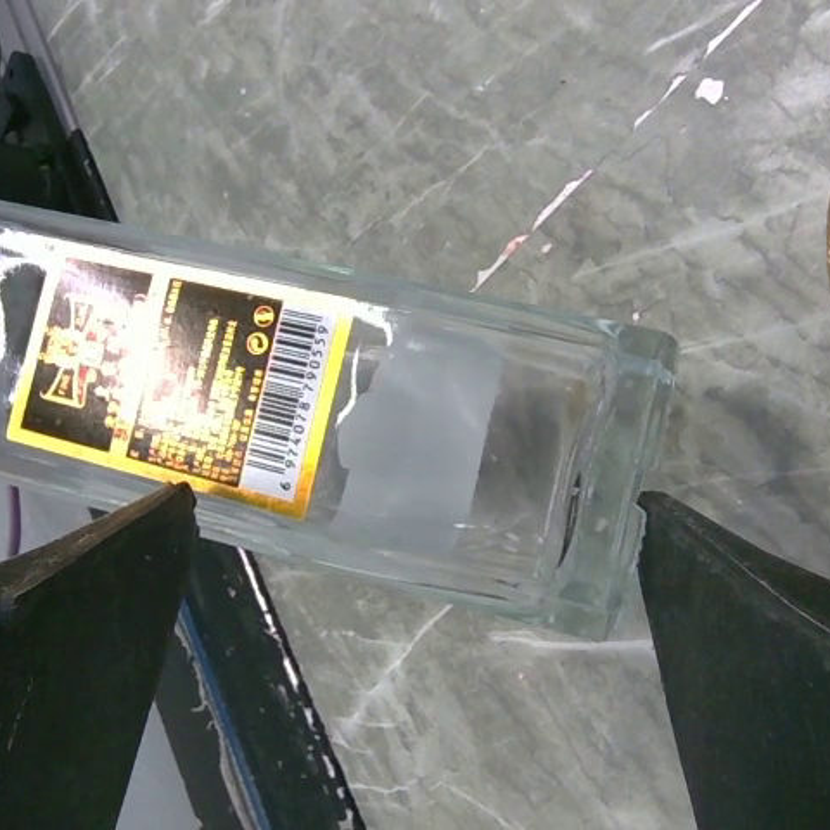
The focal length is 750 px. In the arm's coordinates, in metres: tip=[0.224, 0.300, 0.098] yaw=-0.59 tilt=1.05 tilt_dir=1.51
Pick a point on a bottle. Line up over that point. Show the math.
Bottle: pixel (402, 427)
Going straight down, the gripper lands at: (410, 505)
Error right in the picture ≈ 0.003 m
Error up in the picture ≈ 0.015 m
Picture right, in the arm's axes = (cos(yaw), sin(yaw)) = (cos(-0.59), sin(-0.59)) = (0.831, -0.556)
Picture up, in the arm's axes = (-sin(yaw), cos(yaw)) = (0.556, 0.831)
Move = error right × picture right + error up × picture up = 0.003 × (0.831, -0.556) + 0.015 × (0.556, 0.831) = (0.011, 0.011) m
Goal = tip + move = (0.224, 0.300) + (0.011, 0.011) = (0.235, 0.311) m
Length of the move = √(0.011² + 0.011²) = 0.016 m
Already lined up (within 0.02 m)? 0.016 < 0.02, so yes
